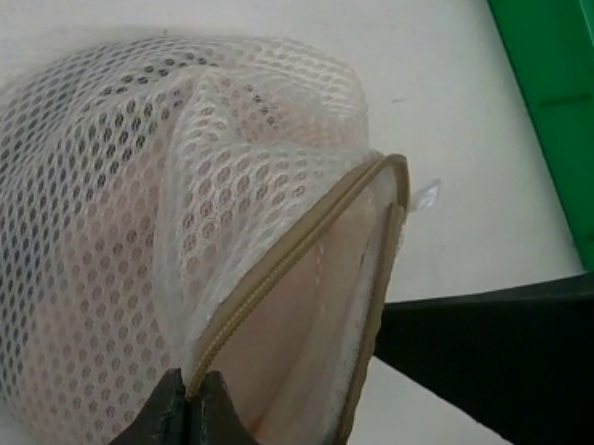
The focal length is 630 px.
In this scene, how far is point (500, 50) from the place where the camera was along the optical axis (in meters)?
0.458

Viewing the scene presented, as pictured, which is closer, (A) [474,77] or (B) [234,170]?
(B) [234,170]

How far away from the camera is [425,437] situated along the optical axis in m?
0.395

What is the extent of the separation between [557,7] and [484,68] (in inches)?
2.15

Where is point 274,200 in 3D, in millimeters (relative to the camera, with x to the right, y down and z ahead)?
(-5, -5, 143)

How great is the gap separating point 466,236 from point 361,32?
15.3 centimetres

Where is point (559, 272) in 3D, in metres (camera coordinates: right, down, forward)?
(0.209, 0.041, 0.516)

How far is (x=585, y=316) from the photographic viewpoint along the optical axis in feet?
0.530

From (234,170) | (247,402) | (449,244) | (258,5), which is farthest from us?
(449,244)

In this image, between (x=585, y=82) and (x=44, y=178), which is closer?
(x=44, y=178)

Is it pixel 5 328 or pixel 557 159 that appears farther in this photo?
pixel 557 159

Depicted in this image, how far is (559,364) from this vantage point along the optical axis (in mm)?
170

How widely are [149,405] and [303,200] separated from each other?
58 millimetres

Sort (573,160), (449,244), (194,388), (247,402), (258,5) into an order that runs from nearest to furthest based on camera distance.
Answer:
(194,388) → (247,402) → (258,5) → (449,244) → (573,160)

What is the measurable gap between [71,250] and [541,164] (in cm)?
41.4

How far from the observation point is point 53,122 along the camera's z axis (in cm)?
18.9

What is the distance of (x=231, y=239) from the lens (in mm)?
140

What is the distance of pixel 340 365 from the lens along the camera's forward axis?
0.169 metres

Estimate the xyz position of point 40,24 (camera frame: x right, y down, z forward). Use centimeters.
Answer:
(-9.7, -7.5, 23.4)

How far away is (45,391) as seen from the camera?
0.583 feet

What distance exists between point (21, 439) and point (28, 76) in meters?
0.137

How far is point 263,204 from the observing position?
0.142 meters
